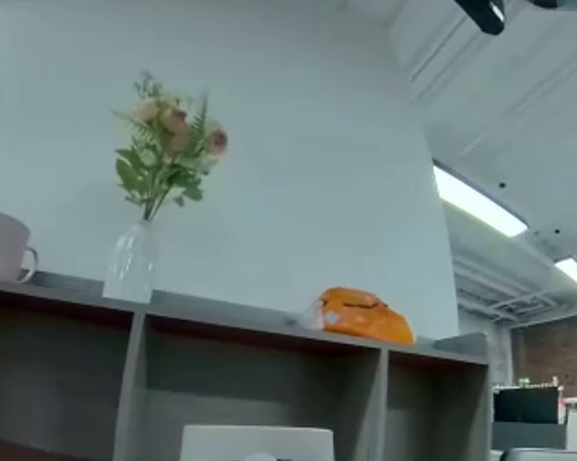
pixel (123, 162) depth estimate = 33.0 centimeters
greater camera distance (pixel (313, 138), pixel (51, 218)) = pixel (313, 138)
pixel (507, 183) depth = 229.1 centimeters
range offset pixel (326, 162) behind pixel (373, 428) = 38.3 centimeters
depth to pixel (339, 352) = 38.3 centimeters
